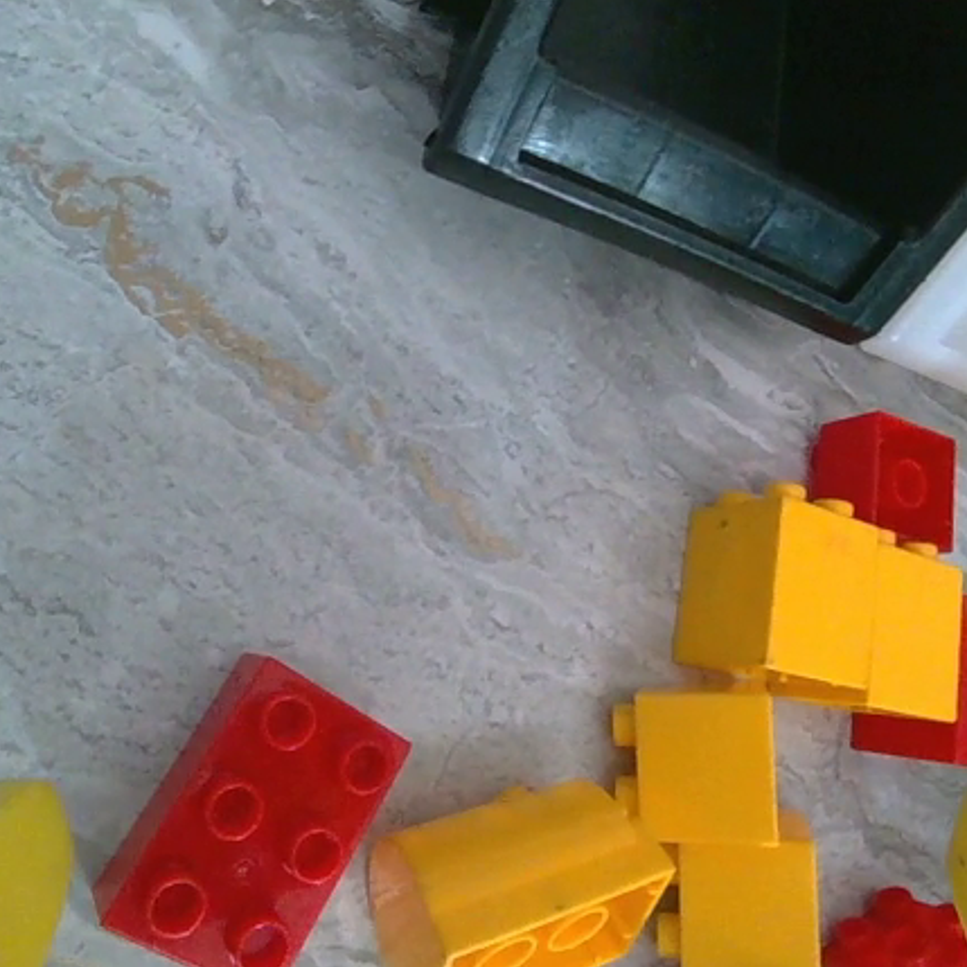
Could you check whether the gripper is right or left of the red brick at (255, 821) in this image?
Right

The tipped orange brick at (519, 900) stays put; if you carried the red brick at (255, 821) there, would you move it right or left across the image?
Right

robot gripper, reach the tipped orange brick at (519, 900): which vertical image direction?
Down

